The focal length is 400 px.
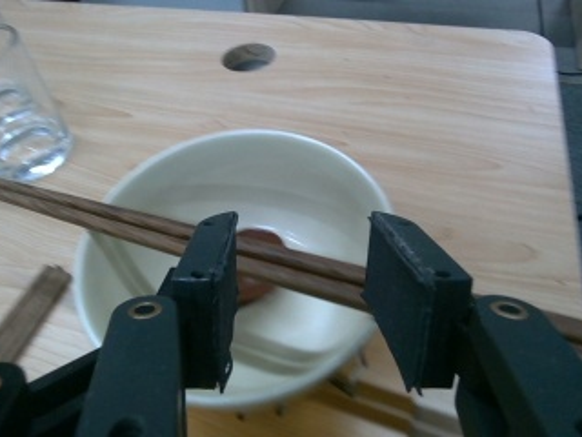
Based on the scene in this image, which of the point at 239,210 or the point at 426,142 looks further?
the point at 426,142

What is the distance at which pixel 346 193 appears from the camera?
0.571 ft

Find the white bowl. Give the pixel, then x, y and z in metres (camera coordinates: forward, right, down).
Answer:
[286,186], at (0.194, -0.003, -0.016)

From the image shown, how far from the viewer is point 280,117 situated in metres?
0.30

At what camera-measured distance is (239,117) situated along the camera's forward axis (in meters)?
0.30

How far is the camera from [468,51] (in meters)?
0.34

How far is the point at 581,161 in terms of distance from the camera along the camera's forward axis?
1067mm

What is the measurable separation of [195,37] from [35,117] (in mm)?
193

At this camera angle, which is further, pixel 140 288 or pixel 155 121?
pixel 155 121

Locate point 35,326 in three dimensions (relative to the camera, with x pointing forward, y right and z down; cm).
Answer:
(20.1, -13.5, 5.7)

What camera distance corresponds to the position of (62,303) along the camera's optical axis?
0.21m

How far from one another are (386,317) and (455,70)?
0.974ft

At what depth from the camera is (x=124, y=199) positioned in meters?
0.17

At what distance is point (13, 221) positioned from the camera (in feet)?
0.83

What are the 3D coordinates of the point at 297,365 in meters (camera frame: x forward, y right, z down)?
(0.183, 0.003, 0.068)

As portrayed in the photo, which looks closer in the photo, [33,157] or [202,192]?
[202,192]

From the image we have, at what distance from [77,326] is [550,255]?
252mm

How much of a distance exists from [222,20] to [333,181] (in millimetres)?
315
